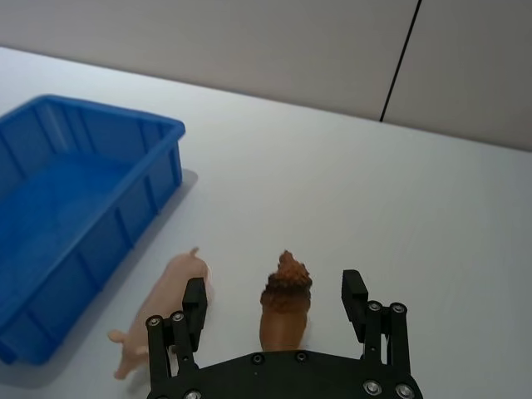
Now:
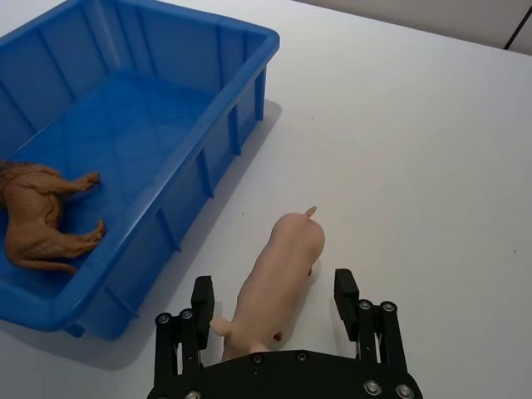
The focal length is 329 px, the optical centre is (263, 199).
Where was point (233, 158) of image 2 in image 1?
[153, 217]
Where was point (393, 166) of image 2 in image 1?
[282, 215]
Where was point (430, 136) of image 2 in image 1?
[313, 190]
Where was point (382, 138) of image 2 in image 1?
[276, 194]
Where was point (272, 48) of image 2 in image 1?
[178, 133]
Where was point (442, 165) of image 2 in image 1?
[320, 211]
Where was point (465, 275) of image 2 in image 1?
[327, 293]
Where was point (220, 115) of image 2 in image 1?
[130, 186]
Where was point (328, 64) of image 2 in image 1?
[240, 139]
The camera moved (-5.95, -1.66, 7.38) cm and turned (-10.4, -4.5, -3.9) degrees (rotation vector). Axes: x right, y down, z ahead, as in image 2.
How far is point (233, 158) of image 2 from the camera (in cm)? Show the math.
Match in image 1: (153, 217)
Lens distortion: small
Without the rotation = (153, 217) rotated by (10.4, 4.5, 3.9) degrees = (181, 151)
Parallax in x = 181 - 233 = -52 px
Pixels from centre = 181 - 263 = -82 px
Depth = (focal length × move right - pixels from centre × move ahead) / parallax = (329 × (-5.95) - (-82) × 7.38) / (-52) = (-1957.55 - (-605.16)) / (-52) = -1352.39 / (-52) = 26.0 cm
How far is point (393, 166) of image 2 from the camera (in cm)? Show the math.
Match in image 1: (282, 215)
Lens distortion: small
Without the rotation = (282, 215) rotated by (10.4, 4.5, 3.9) degrees = (309, 157)
Parallax in x = 309 - 393 = -84 px
Pixels from centre = 309 - 263 = 46 px
Depth = (focal length × move right - pixels from centre × move ahead) / parallax = (329 × (-5.95) - 46 × 7.38) / (-84) = (-1957.55 - 339.48) / (-84) = -2297.03 / (-84) = 27.3 cm
